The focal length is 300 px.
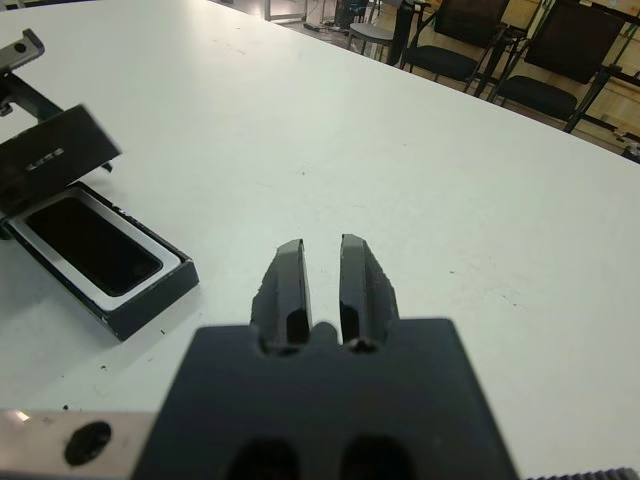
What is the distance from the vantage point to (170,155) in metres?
0.265

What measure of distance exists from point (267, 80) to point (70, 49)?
0.279 m

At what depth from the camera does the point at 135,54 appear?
41.1 cm

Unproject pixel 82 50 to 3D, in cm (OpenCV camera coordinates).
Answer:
(-34.6, -28.7, 39.9)

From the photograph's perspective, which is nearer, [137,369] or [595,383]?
[137,369]

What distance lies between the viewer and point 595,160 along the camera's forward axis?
15.80 inches

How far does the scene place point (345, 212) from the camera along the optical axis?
0.814ft

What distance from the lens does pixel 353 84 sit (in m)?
0.452

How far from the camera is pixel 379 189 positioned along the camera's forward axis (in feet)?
0.911

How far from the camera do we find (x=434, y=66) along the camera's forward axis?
165.3 centimetres

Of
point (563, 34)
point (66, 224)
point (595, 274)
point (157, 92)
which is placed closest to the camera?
point (66, 224)

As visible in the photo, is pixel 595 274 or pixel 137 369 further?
pixel 595 274

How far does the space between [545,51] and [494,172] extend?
1.853 meters

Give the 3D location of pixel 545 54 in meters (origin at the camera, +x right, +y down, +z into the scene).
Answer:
(1.154, -1.085, 1.558)

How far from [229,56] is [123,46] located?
0.151 metres

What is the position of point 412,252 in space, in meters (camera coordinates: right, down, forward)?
(0.063, -0.003, 0.228)

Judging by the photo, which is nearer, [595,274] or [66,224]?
[66,224]

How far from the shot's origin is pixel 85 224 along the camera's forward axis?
0.172 meters

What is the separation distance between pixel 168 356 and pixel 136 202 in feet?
0.429

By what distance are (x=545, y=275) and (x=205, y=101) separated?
1.266ft

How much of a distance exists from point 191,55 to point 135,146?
0.264 meters

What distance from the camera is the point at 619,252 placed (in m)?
0.269

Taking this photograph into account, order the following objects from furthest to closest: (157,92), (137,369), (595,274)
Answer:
(157,92)
(595,274)
(137,369)
